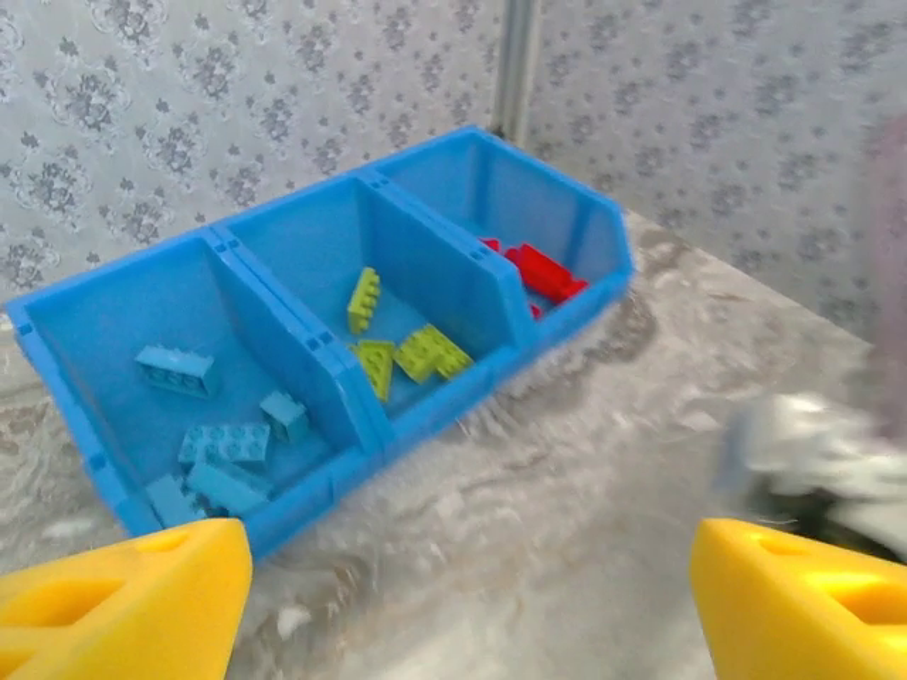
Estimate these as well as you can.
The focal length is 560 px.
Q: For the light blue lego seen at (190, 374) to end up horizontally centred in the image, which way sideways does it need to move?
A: Right
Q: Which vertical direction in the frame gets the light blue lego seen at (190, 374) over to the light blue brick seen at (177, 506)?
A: Down
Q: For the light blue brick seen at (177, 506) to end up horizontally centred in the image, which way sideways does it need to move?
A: Right
